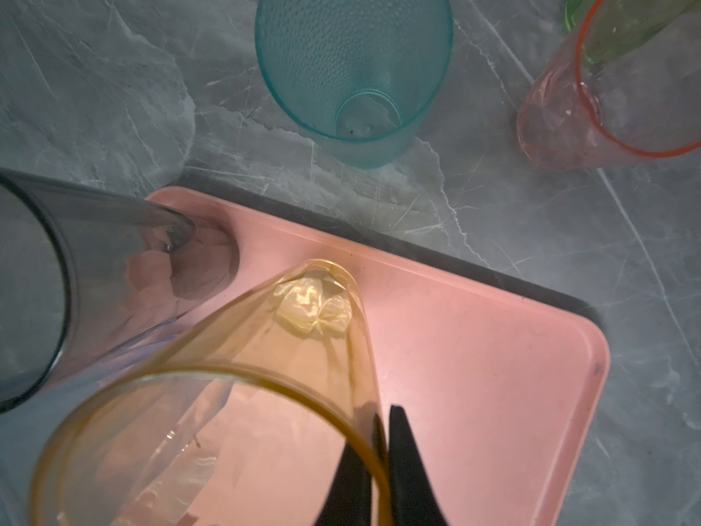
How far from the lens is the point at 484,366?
0.767ft

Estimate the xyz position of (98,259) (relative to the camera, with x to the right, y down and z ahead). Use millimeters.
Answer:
(-92, -1, 119)

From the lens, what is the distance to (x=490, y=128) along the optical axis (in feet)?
0.718

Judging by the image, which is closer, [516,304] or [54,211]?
[54,211]

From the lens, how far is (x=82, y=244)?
113mm

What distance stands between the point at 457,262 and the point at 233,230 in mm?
181

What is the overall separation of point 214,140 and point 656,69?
1.004ft

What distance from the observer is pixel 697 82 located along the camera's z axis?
5.50 inches

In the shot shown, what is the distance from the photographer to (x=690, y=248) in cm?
21.0

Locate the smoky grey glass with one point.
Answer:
(6, 282)

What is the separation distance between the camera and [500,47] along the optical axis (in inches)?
8.37

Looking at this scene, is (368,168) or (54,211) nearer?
(54,211)

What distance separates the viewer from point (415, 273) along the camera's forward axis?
23.2 centimetres

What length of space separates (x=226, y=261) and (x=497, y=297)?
209mm

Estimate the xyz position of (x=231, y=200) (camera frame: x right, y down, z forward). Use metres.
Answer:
(-0.093, -0.047, 0.246)

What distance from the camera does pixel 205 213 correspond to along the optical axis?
0.802 ft

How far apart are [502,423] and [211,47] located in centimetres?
36.5

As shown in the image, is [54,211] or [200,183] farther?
[200,183]

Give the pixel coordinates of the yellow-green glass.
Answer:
(572,15)
